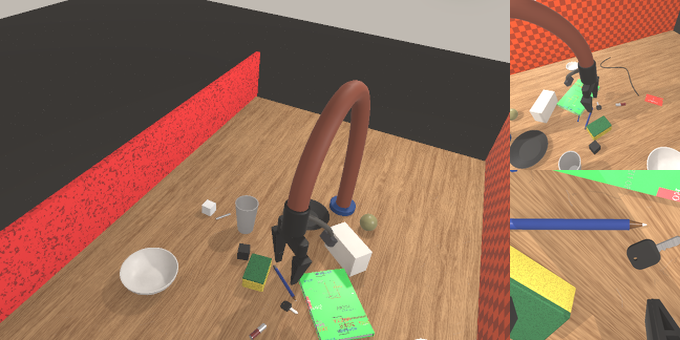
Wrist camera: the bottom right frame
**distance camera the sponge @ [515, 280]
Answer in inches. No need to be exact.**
7 in.

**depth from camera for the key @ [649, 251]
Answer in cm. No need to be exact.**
20 cm.

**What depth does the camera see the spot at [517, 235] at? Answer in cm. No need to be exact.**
21 cm.

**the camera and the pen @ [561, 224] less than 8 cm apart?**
Nope.

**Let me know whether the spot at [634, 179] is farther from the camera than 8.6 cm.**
Yep.

